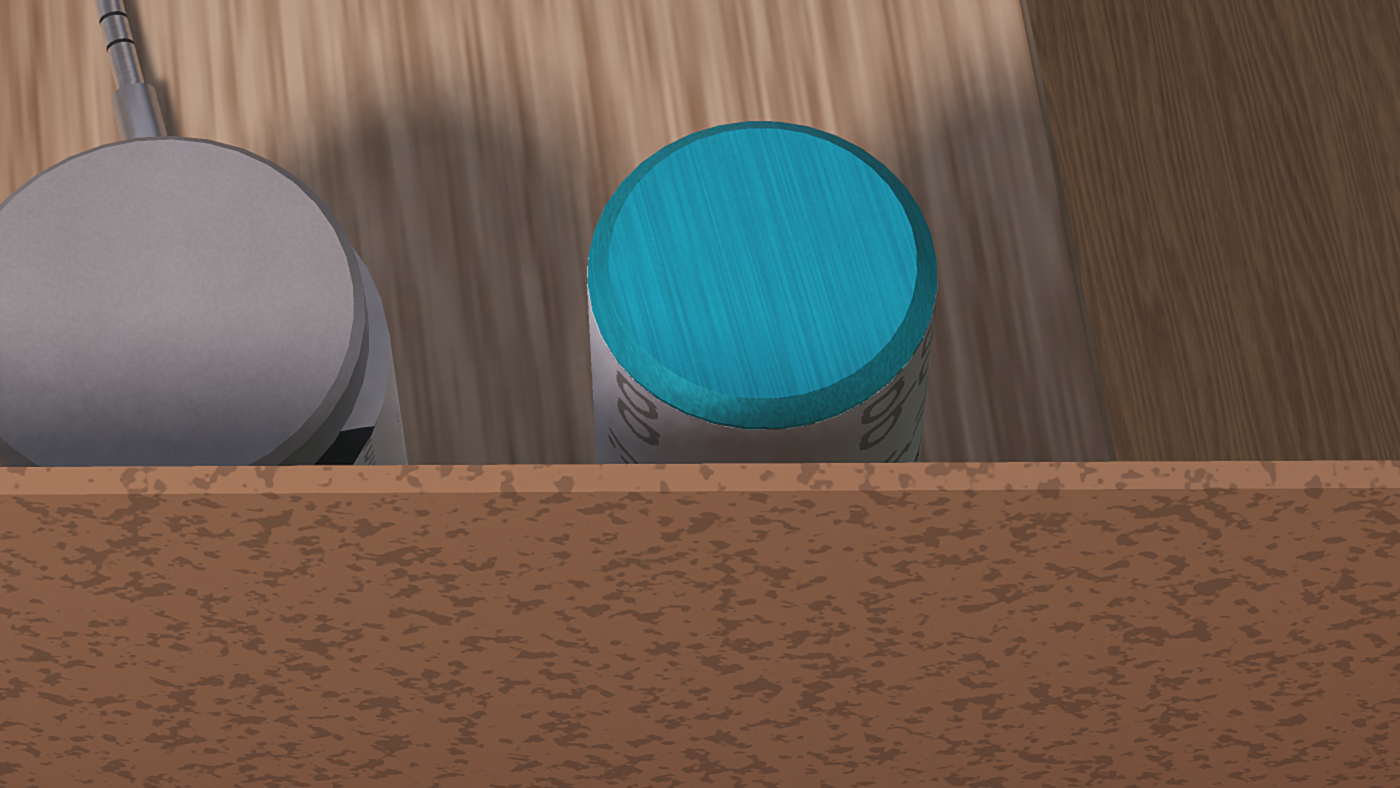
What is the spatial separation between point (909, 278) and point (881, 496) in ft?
0.435

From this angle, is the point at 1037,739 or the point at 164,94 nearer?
the point at 1037,739

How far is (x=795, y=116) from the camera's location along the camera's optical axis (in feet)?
3.057

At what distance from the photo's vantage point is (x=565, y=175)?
0.925m

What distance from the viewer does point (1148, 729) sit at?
0.732 metres

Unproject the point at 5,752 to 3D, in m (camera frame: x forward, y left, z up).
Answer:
(0.739, 0.124, -0.064)

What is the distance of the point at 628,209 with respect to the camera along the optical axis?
2.560 ft

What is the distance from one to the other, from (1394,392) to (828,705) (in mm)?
1004

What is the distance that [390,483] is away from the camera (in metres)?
0.645

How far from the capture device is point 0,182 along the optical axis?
0.924 m

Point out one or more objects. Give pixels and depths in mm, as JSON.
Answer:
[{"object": "plug", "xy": [128, 76], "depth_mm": 927}]

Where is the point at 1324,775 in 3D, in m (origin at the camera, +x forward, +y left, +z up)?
(0.752, -0.114, -0.069)

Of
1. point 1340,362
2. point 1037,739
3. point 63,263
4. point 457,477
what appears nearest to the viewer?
point 457,477

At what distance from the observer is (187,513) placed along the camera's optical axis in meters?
0.651

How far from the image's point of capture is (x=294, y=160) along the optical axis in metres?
0.927

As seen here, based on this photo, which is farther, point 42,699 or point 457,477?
point 42,699

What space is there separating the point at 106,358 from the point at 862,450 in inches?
5.66

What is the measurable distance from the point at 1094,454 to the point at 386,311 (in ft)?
0.519
